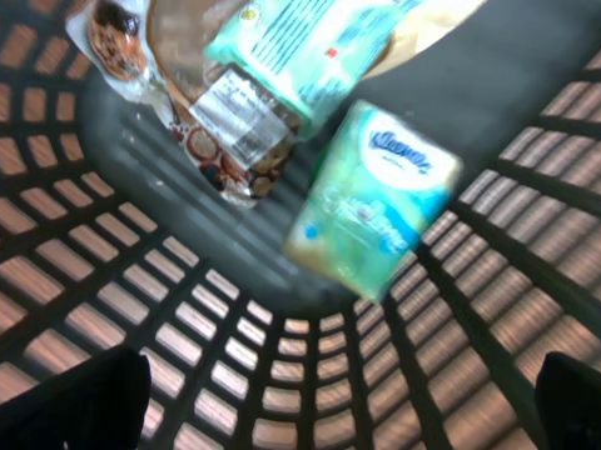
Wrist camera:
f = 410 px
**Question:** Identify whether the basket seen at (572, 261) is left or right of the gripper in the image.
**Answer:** That's right.

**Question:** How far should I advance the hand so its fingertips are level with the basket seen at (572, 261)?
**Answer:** Around 6.5 cm to go.

